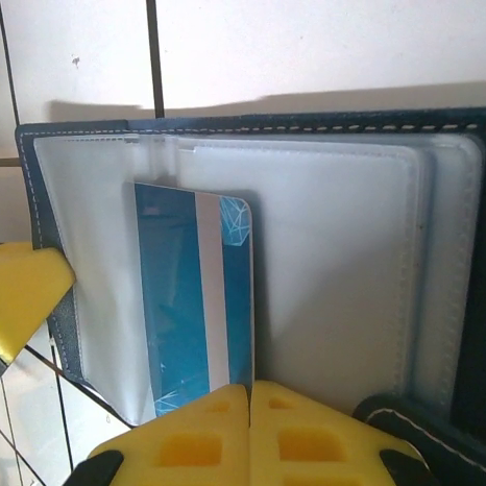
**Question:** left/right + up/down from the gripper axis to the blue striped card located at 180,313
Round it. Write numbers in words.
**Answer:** Left: two centimetres / up: one centimetre

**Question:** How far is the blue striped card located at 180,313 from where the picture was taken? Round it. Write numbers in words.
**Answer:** Eleven centimetres

